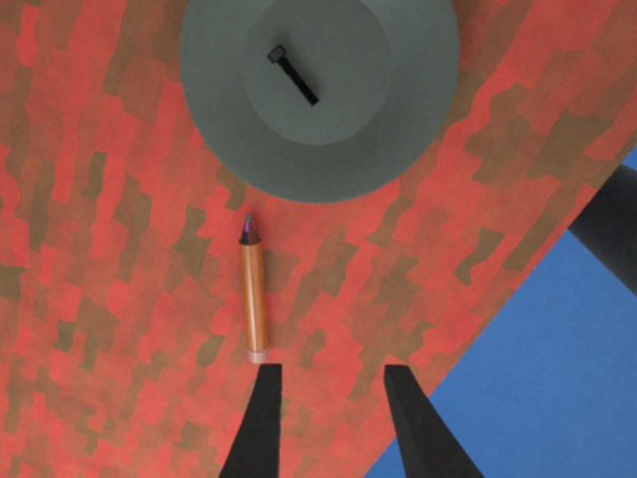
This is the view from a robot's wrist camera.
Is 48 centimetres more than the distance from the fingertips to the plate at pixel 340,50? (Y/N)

Y

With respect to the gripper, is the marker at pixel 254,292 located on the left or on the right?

left

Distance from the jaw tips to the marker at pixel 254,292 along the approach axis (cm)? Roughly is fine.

22

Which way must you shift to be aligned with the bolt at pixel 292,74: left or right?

left

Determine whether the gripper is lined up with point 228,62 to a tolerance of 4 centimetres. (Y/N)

N

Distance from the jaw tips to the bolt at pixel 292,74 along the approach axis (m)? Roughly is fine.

0.21

